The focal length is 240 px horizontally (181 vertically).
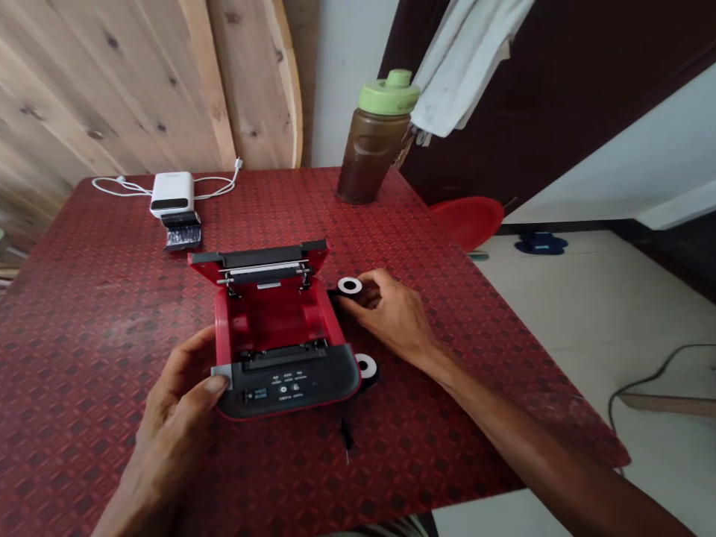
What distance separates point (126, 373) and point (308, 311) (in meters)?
0.239

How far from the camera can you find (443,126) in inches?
27.14

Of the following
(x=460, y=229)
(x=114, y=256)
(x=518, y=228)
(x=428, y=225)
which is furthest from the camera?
(x=518, y=228)

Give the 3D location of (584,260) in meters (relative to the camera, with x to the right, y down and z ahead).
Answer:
(1.379, -0.070, 1.865)

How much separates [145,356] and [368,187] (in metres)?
0.500

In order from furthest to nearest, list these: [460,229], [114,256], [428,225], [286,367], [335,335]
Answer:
1. [460,229]
2. [428,225]
3. [114,256]
4. [335,335]
5. [286,367]

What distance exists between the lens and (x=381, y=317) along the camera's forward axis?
0.282 meters

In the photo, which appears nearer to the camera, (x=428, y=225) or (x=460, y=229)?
(x=428, y=225)

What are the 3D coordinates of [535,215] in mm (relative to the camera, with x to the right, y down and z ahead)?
(907, -368, 1505)

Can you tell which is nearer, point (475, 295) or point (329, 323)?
point (329, 323)

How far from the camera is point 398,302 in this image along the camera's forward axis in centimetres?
28.3

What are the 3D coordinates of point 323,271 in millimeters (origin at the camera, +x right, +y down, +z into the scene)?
(-57, 7, 385)

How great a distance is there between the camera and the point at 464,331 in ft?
1.244

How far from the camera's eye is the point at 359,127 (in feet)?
1.220

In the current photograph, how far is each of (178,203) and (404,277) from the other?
1.429 ft

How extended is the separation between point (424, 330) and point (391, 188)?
0.445 metres

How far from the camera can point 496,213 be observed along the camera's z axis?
4.054 feet

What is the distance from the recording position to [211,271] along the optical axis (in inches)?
7.31

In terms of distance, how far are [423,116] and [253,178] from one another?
0.511m

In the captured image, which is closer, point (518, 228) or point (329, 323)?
point (329, 323)

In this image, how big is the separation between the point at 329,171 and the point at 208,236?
35.8cm

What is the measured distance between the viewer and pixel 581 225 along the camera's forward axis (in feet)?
6.562

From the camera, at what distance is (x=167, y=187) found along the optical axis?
15.10 inches
